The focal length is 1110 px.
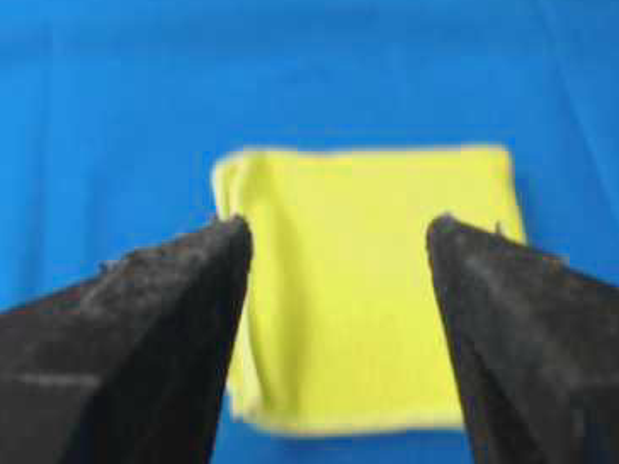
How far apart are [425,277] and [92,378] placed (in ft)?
1.35

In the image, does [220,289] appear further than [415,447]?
No

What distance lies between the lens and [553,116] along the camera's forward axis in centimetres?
58.2

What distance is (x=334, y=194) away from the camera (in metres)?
0.52

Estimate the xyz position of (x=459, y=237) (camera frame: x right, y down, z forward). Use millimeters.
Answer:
(19, 1, 137)

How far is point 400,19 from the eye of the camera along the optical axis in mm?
634

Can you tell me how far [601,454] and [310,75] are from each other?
1.733 feet

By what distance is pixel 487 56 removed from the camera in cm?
61.4

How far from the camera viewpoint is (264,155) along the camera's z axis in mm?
530

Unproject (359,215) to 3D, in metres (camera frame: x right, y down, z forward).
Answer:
(0.024, -0.008, 0.518)

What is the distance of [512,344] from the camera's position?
0.11 meters

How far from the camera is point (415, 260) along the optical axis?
0.50 metres

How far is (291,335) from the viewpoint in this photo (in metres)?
0.47

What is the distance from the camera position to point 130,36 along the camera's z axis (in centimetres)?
62.0

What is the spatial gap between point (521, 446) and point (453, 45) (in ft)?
1.70

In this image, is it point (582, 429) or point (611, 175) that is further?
point (611, 175)

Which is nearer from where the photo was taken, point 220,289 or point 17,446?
point 17,446

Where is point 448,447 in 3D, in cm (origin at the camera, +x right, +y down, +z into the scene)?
(5.6, 8.7, 44.7)

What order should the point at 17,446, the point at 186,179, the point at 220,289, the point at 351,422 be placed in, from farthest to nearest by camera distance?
the point at 186,179 → the point at 351,422 → the point at 220,289 → the point at 17,446

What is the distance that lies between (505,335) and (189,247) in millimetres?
40

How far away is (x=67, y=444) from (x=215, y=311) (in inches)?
1.83

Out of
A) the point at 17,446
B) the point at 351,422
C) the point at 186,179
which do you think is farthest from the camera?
the point at 186,179

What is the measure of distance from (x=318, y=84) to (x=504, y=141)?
0.10m
